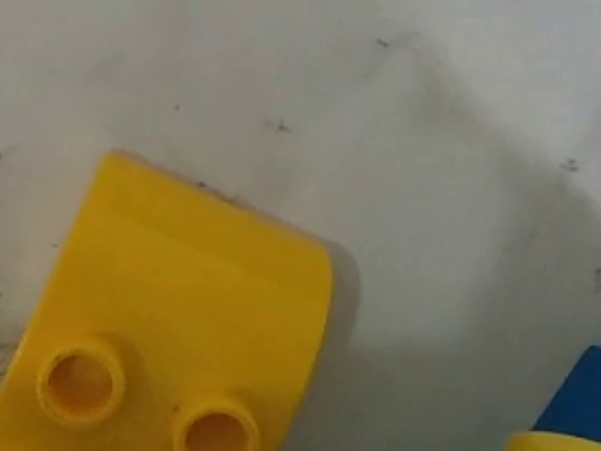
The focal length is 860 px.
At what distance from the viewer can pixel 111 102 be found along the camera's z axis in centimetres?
11.0

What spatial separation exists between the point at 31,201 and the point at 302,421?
47mm

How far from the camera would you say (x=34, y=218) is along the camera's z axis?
0.359 feet

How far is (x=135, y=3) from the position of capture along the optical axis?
4.31 inches

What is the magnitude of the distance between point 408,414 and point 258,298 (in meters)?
0.034

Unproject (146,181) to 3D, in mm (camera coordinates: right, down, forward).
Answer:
(-20, -6, 108)

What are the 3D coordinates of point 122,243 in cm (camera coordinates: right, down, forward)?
(-2.1, 0.2, 9.9)

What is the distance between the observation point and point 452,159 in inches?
4.75

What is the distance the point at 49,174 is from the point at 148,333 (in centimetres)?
2.8

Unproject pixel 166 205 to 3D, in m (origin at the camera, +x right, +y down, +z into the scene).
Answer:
(-0.016, -0.002, 0.105)

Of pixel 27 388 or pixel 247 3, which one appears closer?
pixel 27 388

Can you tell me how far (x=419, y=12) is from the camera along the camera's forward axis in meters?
0.118

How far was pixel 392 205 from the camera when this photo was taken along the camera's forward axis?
0.119 metres

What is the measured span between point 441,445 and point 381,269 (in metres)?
0.026

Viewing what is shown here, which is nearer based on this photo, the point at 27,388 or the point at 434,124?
the point at 27,388

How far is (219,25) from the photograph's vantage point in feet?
0.368

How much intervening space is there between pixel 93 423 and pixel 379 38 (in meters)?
0.062

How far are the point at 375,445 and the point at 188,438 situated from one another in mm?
35

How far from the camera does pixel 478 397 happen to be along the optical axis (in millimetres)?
125

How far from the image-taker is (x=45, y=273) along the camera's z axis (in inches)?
4.35

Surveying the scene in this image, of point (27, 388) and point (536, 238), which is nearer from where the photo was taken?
point (27, 388)
